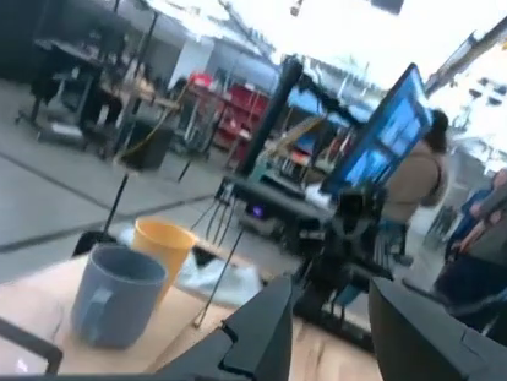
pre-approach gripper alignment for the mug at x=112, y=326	left by 8.0 in; down by 7.3 in
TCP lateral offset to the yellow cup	left by 7.4 in
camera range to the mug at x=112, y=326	16.2 in
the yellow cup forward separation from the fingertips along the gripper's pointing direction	13.8 in
